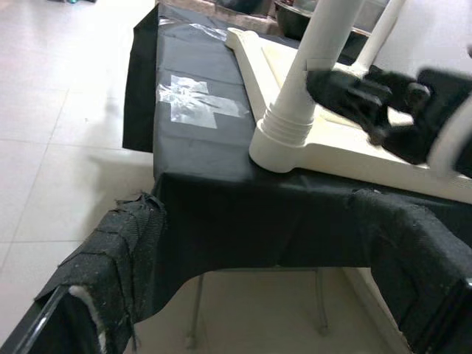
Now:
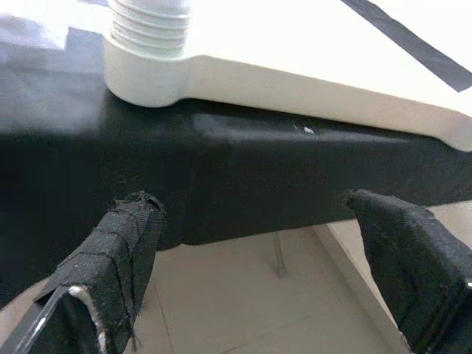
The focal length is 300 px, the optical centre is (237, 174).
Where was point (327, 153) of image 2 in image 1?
hidden
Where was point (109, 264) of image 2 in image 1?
on the gripper
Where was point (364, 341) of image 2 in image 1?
out of view
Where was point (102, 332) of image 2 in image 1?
on the gripper
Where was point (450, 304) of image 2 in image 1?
on the gripper
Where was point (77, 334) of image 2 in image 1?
on the gripper
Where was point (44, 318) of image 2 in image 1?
on the gripper
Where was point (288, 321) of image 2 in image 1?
out of view
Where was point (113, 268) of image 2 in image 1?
on the gripper
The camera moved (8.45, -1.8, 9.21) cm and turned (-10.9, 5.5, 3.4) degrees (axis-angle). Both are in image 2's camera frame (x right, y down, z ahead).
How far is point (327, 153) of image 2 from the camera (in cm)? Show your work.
Same point in image 1: hidden, so can't triangulate
Depth by eye ~ 26.6 cm
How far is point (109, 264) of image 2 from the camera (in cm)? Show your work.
Same point in image 1: it moves with the camera, so can't triangulate
Depth by eye ~ 6.5 cm
